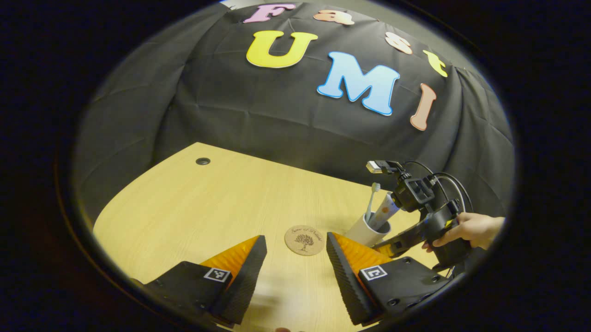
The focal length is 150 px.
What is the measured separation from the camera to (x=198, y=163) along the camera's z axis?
499 millimetres

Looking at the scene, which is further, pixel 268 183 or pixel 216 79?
pixel 216 79

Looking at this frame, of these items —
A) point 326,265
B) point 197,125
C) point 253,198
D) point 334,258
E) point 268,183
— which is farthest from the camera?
point 197,125

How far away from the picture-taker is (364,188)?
676mm

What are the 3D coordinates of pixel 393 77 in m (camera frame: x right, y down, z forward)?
(0.550, -0.602, 0.524)

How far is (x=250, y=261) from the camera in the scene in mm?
88

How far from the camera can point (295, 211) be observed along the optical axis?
1.373 ft

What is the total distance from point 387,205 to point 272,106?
0.710 meters

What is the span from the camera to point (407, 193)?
0.209m

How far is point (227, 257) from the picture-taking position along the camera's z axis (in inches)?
3.47

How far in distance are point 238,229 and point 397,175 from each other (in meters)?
0.376

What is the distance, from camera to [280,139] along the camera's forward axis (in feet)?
2.544

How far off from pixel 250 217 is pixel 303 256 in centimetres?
17.0

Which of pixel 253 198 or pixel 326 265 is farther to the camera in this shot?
pixel 253 198

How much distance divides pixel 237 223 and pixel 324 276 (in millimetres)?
242

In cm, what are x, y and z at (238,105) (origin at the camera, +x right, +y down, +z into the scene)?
(-31.8, -41.2, 70.1)

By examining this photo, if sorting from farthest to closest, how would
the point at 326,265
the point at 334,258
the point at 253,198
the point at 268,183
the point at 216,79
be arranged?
the point at 216,79
the point at 268,183
the point at 253,198
the point at 326,265
the point at 334,258

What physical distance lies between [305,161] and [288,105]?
357 millimetres

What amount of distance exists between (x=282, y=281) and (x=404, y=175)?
337 mm

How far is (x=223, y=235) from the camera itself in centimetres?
27.3

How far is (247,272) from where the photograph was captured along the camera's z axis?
0.242 ft

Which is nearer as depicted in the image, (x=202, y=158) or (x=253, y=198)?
(x=253, y=198)

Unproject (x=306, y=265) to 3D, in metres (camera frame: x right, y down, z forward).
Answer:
(0.023, 0.227, 0.254)
